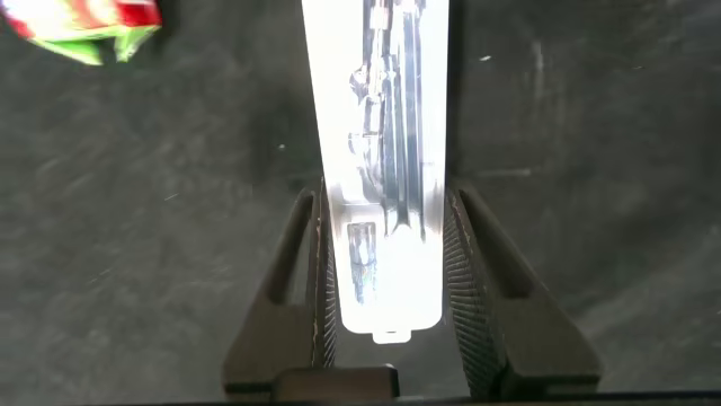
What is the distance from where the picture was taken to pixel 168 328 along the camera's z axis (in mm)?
151

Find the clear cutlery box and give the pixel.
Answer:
[383, 169]

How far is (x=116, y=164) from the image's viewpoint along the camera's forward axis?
120 millimetres

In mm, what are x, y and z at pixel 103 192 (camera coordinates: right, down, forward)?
(-86, -3, 125)

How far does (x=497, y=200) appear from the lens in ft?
0.402

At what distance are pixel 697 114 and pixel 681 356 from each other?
0.108 m

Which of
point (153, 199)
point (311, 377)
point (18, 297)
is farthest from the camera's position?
point (18, 297)

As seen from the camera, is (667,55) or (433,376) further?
(433,376)

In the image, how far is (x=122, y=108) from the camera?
112 millimetres

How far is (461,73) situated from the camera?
10.5 cm

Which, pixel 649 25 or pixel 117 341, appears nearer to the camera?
pixel 649 25

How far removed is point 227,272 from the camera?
137mm

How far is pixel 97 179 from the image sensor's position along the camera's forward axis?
123 millimetres

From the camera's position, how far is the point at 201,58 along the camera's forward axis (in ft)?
0.344

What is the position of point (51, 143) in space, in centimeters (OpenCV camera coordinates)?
(-9.9, -1.9, 11.8)

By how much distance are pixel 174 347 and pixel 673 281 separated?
0.663 feet

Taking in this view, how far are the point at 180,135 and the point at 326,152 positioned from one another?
0.160 feet

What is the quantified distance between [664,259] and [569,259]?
1.37 inches
